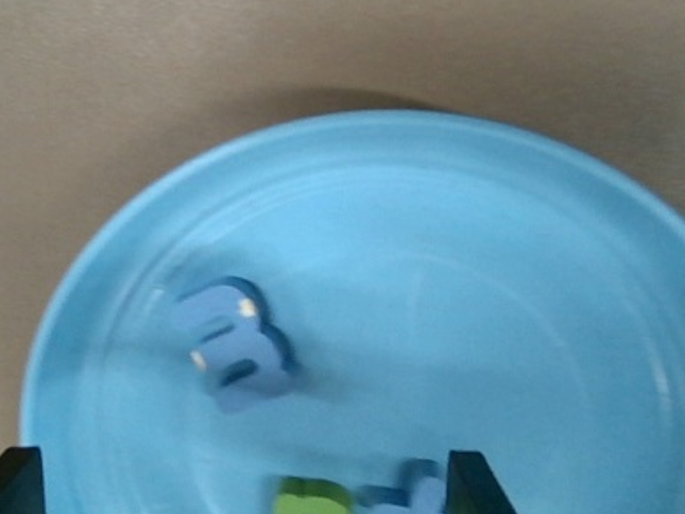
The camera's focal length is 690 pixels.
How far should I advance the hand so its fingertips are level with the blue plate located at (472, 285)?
2.3 cm
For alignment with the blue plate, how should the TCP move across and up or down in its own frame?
right: 6.0 cm, up: 4.6 cm
